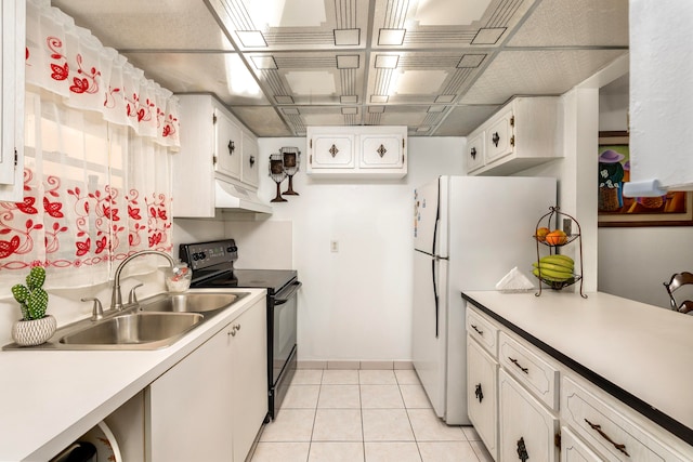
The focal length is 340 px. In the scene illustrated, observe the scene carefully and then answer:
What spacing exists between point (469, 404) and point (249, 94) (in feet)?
8.03

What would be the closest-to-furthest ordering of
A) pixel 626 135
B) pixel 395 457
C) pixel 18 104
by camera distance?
pixel 18 104, pixel 395 457, pixel 626 135

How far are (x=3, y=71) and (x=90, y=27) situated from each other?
839 mm

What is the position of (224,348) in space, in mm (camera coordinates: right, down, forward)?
(-564, 547, 1563)

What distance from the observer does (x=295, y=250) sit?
321 centimetres

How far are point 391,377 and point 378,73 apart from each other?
2.48m

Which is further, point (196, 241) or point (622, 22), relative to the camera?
point (196, 241)

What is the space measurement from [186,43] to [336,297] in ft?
7.59

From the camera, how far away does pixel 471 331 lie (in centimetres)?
209

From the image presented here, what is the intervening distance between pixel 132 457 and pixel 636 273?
10.4ft

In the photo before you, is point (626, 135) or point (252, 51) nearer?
point (252, 51)

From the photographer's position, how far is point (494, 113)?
2.57 metres

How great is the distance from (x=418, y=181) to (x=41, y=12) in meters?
2.67

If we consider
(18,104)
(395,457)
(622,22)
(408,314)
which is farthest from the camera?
(408,314)

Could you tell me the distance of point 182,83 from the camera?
80.4 inches

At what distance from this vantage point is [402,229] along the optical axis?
10.5ft

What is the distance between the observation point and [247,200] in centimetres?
243

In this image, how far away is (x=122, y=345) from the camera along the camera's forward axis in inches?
45.4

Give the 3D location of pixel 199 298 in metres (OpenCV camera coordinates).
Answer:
(-0.89, 0.41, 2.05)

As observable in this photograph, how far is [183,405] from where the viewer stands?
1179 millimetres

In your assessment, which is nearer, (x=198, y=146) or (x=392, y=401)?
(x=198, y=146)

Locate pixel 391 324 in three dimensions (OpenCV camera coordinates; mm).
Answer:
(428, 887, 3213)

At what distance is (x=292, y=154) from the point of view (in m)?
3.10
